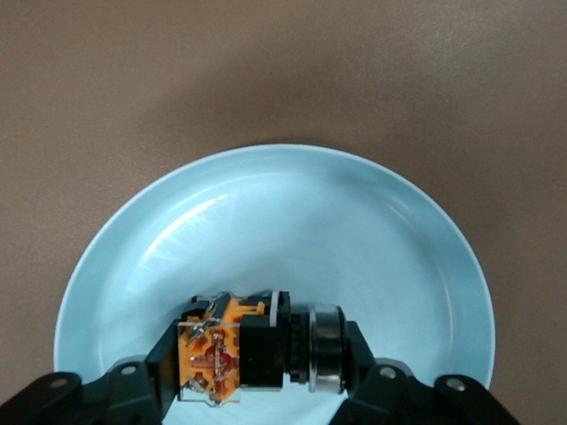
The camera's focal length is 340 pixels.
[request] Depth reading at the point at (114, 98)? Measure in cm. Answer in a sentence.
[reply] From the viewpoint of this photo, the point at (114, 98) is 14.1 cm away.
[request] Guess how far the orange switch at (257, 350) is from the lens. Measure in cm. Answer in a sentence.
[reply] The distance from the camera to the orange switch at (257, 350) is 12.6 cm.
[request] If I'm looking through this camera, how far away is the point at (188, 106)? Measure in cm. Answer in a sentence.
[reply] From the lens, the point at (188, 106) is about 14.3 cm away.
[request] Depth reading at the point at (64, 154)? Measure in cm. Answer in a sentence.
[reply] The camera sees the point at (64, 154) at a depth of 14.3 cm.
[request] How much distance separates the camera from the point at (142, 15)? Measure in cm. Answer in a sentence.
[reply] Seen from the camera, the point at (142, 15) lies at a depth of 13.6 cm.
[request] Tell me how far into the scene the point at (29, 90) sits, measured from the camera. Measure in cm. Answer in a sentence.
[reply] The camera depth at the point at (29, 90) is 13.8 cm.
